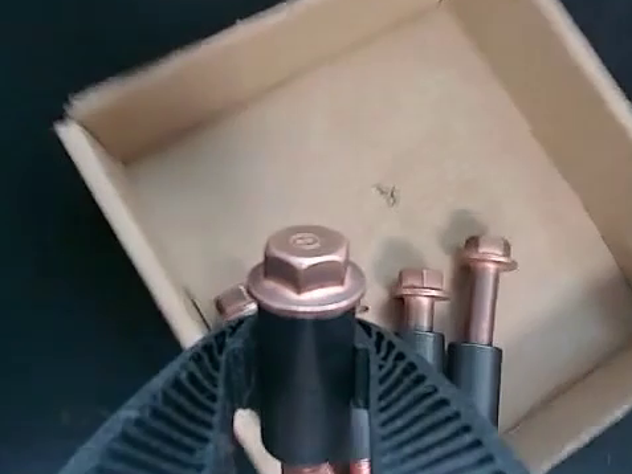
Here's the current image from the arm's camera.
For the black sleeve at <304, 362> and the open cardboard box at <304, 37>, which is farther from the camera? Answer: The open cardboard box.
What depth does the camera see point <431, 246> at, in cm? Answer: 22.9 centimeters.
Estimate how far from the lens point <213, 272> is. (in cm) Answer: 21.9 centimeters.
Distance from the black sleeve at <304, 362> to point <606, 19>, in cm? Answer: 23.3 centimeters.
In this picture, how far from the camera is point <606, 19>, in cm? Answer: 26.6 centimeters.
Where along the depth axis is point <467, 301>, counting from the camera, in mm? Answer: 225 millimeters.
